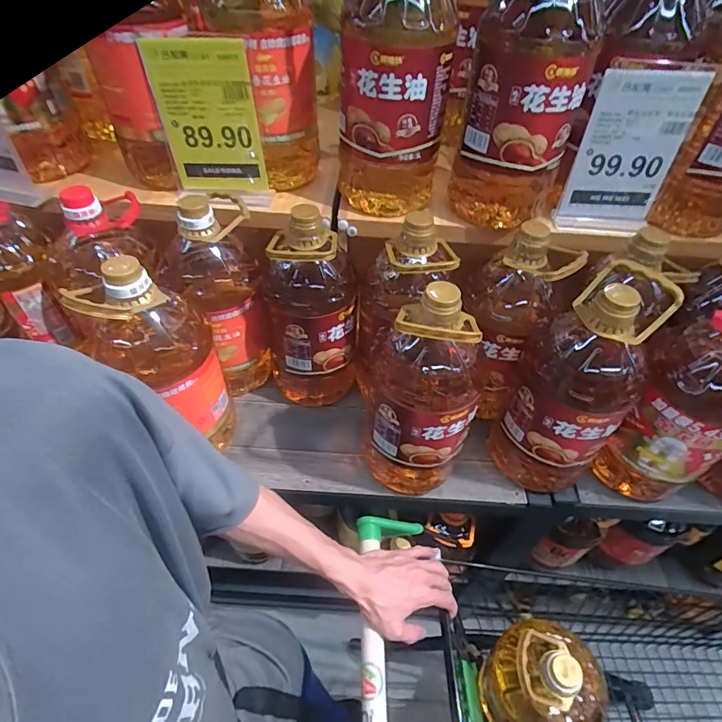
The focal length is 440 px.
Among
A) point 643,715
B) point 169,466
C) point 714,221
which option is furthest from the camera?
point 643,715

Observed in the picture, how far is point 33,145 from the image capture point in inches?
28.30

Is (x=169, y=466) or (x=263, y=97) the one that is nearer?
(x=169, y=466)

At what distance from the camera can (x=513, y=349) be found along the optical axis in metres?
0.672

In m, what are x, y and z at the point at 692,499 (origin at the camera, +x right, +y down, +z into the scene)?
(0.545, 0.228, 0.719)

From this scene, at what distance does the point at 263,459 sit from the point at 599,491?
55.9 cm

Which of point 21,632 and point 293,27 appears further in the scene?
point 293,27

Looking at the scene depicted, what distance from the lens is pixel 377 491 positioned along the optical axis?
700 mm

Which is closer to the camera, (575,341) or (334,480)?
(575,341)

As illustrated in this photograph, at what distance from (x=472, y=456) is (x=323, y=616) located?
824 millimetres

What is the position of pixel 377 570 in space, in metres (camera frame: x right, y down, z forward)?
(0.020, 0.249, 0.521)

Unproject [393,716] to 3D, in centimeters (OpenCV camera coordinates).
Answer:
(8.7, 94.4, 116.3)

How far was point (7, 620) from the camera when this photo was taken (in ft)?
0.550

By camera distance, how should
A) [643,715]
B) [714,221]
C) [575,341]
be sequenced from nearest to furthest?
[575,341] < [714,221] < [643,715]

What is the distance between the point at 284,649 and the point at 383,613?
0.546 feet

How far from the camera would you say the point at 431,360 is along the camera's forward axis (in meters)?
0.560

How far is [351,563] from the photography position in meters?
0.503

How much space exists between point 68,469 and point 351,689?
1.339m

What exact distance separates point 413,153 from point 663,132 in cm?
36.4

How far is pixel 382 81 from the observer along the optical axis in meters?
0.568

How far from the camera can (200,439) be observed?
34.8 centimetres

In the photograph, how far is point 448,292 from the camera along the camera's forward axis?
506 millimetres

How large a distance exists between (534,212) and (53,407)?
26.79 inches
